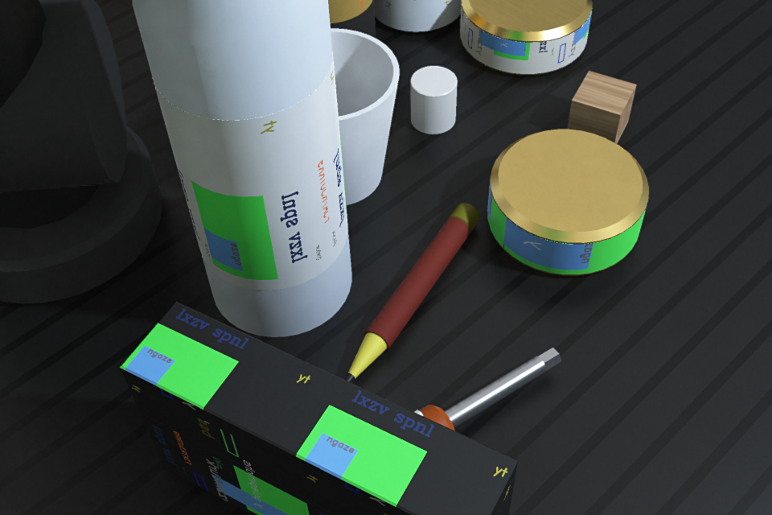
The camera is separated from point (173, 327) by 387mm.
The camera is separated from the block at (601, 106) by 551mm.
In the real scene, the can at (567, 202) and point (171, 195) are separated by 230mm, point to point.
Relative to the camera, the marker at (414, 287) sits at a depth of 489mm.
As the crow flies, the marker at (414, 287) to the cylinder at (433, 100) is 132mm.
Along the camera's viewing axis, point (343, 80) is 547mm out.
